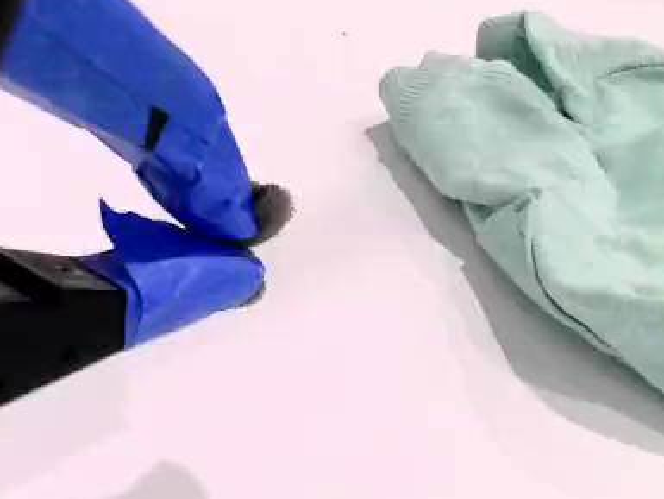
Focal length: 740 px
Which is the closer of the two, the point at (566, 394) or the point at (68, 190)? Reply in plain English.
Of the point at (566, 394) and the point at (68, 190), nearest the camera position is the point at (566, 394).
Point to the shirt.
(482, 137)
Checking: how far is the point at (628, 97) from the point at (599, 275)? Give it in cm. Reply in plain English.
The real-world distance between the point at (628, 97) and the point at (599, 275) is approximately 12.8 centimetres.
